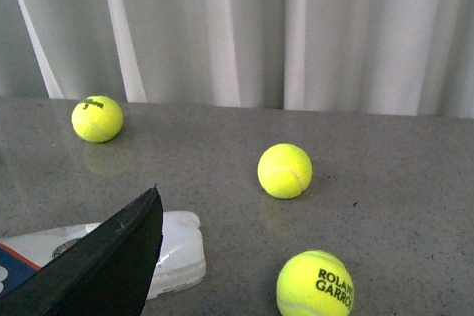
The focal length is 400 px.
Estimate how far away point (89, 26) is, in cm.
67.4
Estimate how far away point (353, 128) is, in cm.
65.2
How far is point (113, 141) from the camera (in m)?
0.603
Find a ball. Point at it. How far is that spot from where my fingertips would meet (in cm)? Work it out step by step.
Where the fingertips would meet: pixel (320, 202), depth: about 10.0 cm
Ball: pixel (314, 292), depth: about 32.4 cm
Ahead = object depth - fingertip depth = 32.4 - 10.0 = 22.4 cm
Right of the fingertips: about 1.2 cm
Down from the fingertips: about 12.4 cm
Total distance = sqrt(ahead^2 + right^2 + down^2) = sqrt(22.4^2 + 1.2^2 + 12.4^2) = 25.6 cm
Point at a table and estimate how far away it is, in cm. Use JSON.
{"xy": [419, 168], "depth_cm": 56.1}
